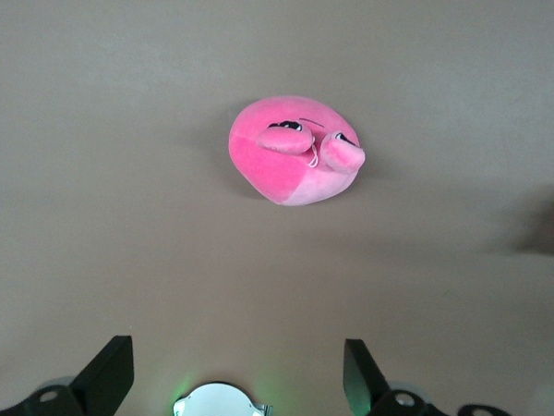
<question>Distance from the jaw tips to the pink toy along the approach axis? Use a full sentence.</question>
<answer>For the fingertips to be even with the pink toy, the arm must advance 23 cm.</answer>
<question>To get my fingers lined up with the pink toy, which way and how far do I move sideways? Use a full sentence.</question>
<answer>For the fingers to line up with the pink toy, the hand should shift 5 cm to the right.</answer>
